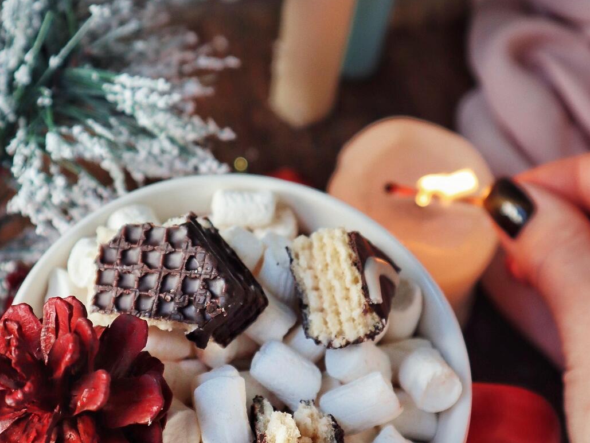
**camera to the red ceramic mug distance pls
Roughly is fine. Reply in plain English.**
The depth is 31 centimetres.

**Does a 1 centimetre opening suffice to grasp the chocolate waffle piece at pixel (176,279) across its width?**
No

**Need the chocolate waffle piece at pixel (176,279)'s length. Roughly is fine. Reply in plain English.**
Estimated 4 centimetres.

